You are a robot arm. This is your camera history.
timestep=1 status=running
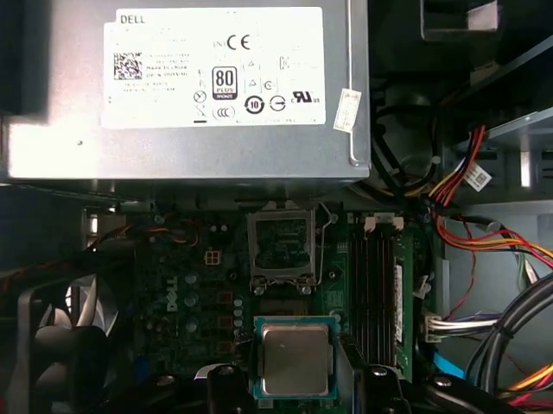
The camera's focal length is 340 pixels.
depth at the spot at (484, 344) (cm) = 21
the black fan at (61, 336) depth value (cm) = 15
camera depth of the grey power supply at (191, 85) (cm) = 12
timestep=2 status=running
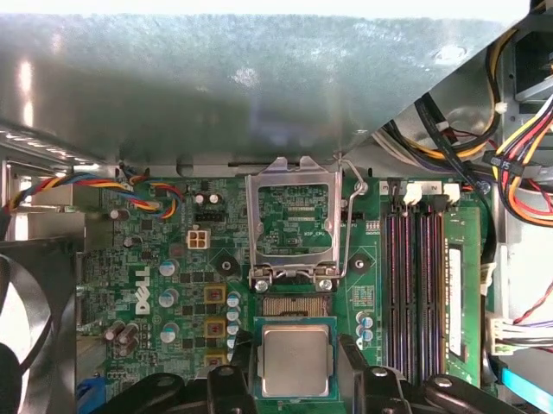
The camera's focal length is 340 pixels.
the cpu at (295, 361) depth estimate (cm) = 15
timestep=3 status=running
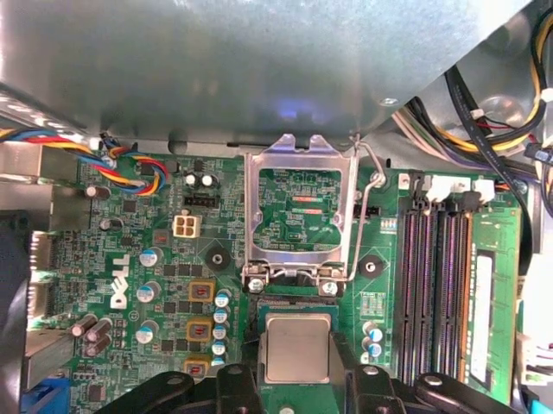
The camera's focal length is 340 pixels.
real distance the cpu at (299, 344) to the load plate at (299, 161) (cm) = 8
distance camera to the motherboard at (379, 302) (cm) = 17
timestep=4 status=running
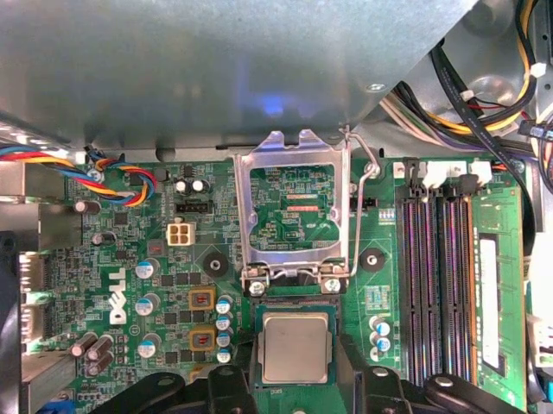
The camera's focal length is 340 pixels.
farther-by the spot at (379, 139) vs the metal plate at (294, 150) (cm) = 4
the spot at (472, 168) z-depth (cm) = 15
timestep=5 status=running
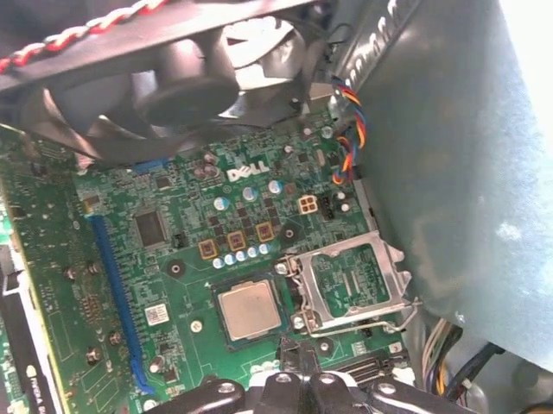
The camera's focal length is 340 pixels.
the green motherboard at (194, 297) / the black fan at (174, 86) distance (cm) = 15
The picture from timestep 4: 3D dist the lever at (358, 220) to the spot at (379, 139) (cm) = 5
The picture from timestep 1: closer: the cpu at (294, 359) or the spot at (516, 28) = cpu at (294, 359)
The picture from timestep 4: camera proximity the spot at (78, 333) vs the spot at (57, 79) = spot at (57, 79)
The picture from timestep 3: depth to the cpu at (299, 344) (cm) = 16
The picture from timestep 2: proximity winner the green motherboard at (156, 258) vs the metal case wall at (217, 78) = metal case wall
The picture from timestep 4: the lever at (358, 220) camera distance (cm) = 15
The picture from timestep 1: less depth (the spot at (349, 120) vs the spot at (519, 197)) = spot at (349, 120)
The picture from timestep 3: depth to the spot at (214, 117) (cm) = 13
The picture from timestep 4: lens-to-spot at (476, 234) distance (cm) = 16
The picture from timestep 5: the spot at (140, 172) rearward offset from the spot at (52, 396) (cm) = 8
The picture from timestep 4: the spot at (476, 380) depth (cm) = 16
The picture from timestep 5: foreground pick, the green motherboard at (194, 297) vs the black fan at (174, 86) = black fan
